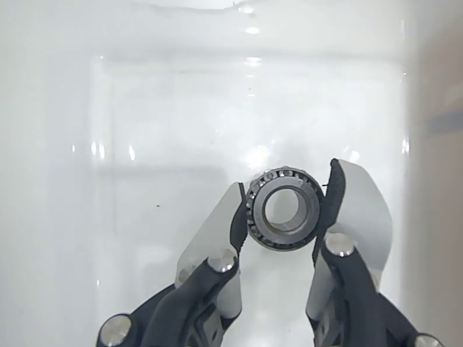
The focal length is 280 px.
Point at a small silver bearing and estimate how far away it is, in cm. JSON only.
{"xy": [286, 235], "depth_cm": 12.5}
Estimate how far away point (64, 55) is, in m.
0.129
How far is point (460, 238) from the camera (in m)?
0.129
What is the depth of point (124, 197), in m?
0.137
